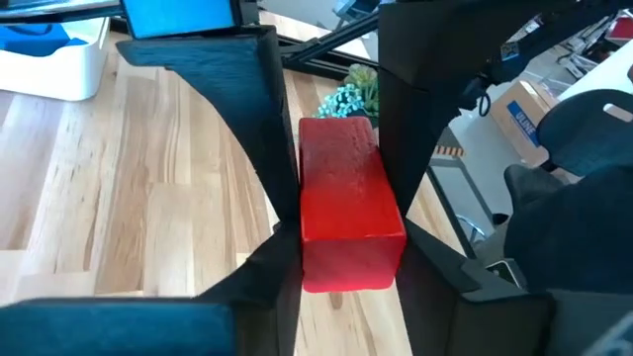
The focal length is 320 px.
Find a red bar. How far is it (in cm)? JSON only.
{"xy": [352, 228], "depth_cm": 9.1}
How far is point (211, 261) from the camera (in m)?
0.335
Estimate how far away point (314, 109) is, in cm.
55.7
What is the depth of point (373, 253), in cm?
9.4
